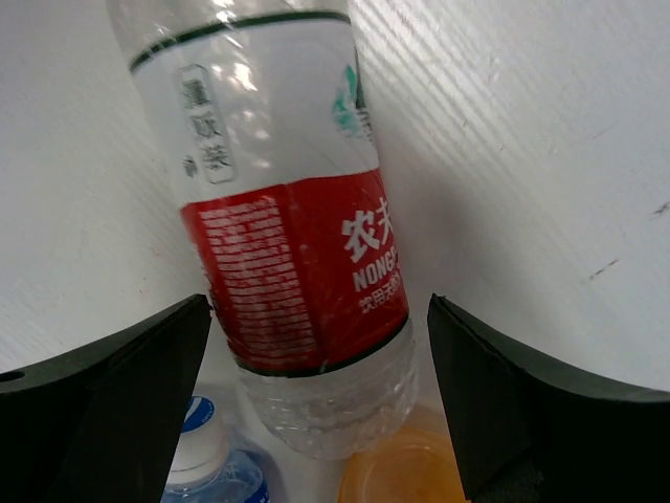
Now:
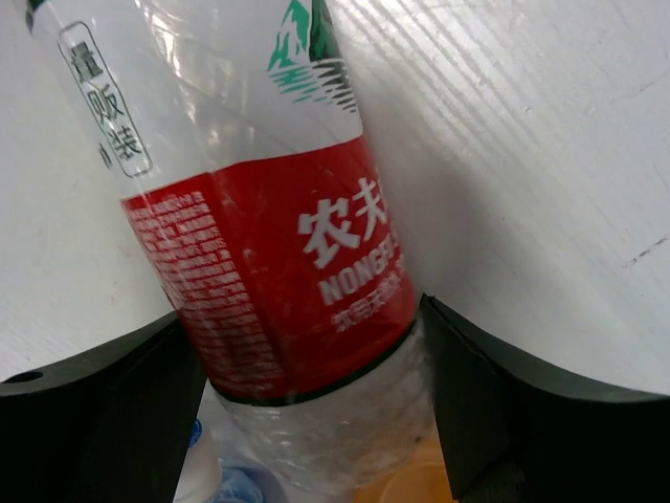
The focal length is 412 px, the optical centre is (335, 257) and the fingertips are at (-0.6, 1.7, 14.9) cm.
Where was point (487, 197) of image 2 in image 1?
[467, 219]
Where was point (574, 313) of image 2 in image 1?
[540, 319]
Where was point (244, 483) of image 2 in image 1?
[246, 464]
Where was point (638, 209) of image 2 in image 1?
[593, 234]
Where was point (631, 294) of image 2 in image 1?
[590, 307]
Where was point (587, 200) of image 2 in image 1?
[551, 225]
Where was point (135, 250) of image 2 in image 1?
[167, 251]
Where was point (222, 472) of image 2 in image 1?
[228, 450]
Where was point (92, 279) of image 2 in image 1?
[125, 274]
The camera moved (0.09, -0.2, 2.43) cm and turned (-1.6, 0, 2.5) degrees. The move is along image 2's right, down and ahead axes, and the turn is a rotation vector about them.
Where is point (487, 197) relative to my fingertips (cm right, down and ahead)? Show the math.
Same point in image 1: (467, 219)
Lens distortion: small
Corrected for the turn = (467, 219) rotated by (1.6, 0, -2.5) degrees = (465, 202)
Parallax in x = 465 − 487 = -22 px
Pixels from centre = 465 − 335 = 130 px
Depth = (focal length × move right − pixels from centre × move ahead) ÷ parallax = (412 × 0.09 − 130 × 2.43) ÷ (-22) = (37.08 − 315.9) ÷ (-22) = -278.82 ÷ (-22) = 12.7 cm
Right of the camera = (x − centre x) × depth ÷ focal length = (487 − 335) × 12.7 ÷ 412 = 4.7 cm
Down from the camera = (y − centre y) × depth ÷ focal length = (197 − 257) × 12.7 ÷ 412 = -1.8 cm
Offset = (right, down, depth) − fingertips = (4.7, -1.8, 12.7) − (-0.6, 1.7, 14.9) = (5.3, -3.5, -2.2) cm
Between the fingers? no
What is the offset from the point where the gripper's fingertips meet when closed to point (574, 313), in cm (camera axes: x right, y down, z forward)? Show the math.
Same point in image 1: (540, 319)
Lens distortion: small
Corrected for the turn = (540, 319) rotated by (1.6, 0, -2.5) degrees = (542, 298)
Parallax in x = 542 − 574 = -32 px
Pixels from centre = 542 − 335 = 207 px
Depth = (focal length × move right − pixels from centre × move ahead) ÷ parallax = (412 × 0.09 − 207 × 2.43) ÷ (-32) = (37.08 − 503.01) ÷ (-32) = -465.93 ÷ (-32) = 14.6 cm
Right of the camera = (x − centre x) × depth ÷ focal length = (574 − 335) × 14.6 ÷ 412 = 8.5 cm
Down from the camera = (y − centre y) × depth ÷ focal length = (313 − 257) × 14.6 ÷ 412 = 2.0 cm
Offset = (right, down, depth) − fingertips = (8.5, 2.0, 14.6) − (-0.6, 1.7, 14.9) = (9.1, 0.3, -0.3) cm
Between the fingers? no
